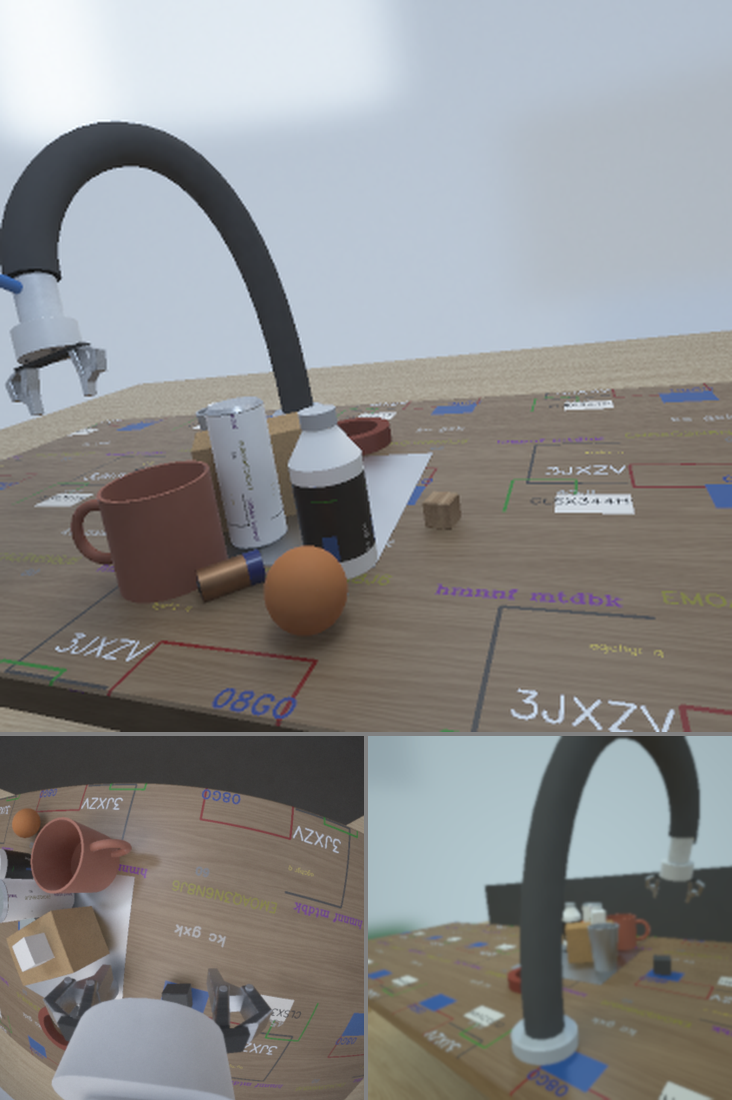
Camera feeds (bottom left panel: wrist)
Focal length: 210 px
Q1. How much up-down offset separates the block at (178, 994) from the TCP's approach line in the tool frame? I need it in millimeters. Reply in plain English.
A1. 98 millimeters down in the tool frame.

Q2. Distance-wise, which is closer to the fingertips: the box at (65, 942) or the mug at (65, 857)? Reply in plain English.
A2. The box — that one's closer.

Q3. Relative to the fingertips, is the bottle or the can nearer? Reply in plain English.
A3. Pretty sure it's the can.

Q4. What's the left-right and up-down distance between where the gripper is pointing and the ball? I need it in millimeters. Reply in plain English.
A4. Just 247 millimeters left and 132 millimeters up.

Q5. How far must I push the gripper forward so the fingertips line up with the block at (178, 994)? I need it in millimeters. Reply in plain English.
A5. Roughly 89 millimeters.

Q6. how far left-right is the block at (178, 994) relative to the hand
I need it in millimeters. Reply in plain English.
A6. From here, 15 millimeters right.

